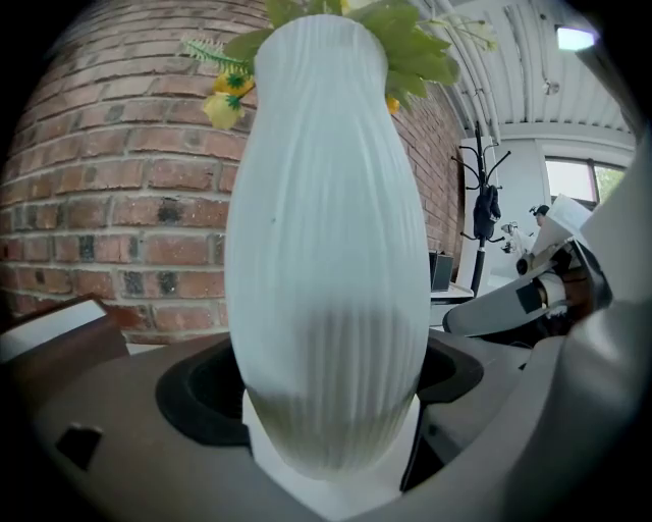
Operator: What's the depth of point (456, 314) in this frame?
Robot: Point (456, 314) sits about 101 mm away.
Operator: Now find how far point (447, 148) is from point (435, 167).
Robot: Straight line: 429 mm.
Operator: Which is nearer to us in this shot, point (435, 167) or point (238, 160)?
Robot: Point (238, 160) is closer to the camera.
